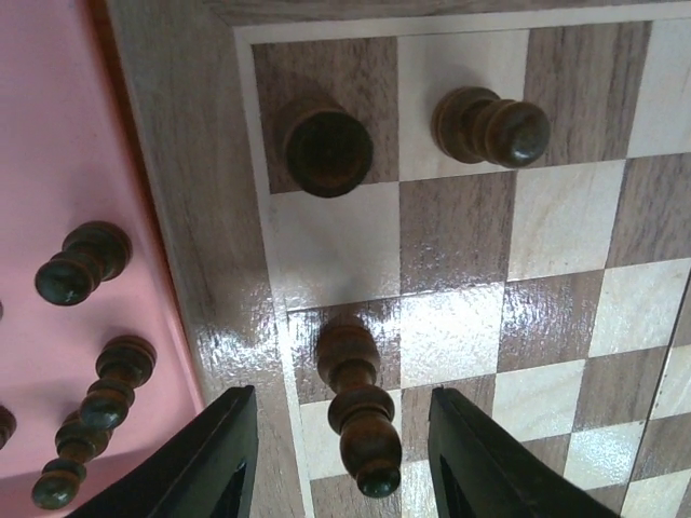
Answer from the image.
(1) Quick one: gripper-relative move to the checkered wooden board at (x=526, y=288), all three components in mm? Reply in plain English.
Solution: 50 mm to the right, 15 mm up and 31 mm forward to get there.
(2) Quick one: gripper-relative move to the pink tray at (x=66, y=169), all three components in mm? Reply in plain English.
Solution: 71 mm to the left, 48 mm up and 33 mm forward to get there.
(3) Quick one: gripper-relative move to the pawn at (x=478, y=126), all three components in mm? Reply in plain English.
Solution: 25 mm to the right, 61 mm up and 9 mm forward to get there.
